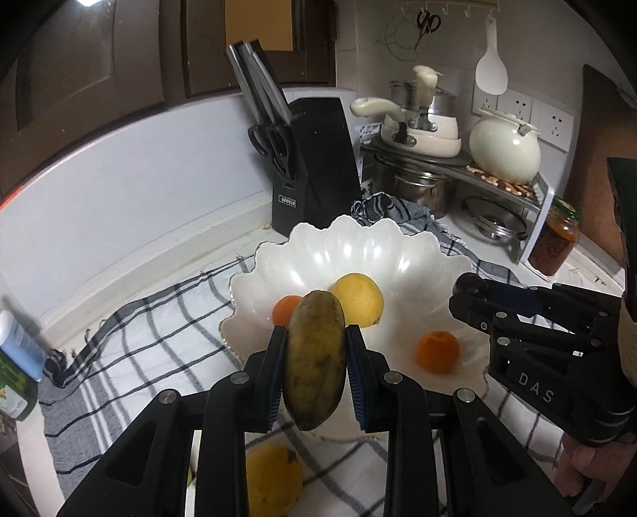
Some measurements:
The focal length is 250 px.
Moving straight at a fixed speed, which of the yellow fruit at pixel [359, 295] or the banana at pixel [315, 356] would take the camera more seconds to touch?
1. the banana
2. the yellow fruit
2
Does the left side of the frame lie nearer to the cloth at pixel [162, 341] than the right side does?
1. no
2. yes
2
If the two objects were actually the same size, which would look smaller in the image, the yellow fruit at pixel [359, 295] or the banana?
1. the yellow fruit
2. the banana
1
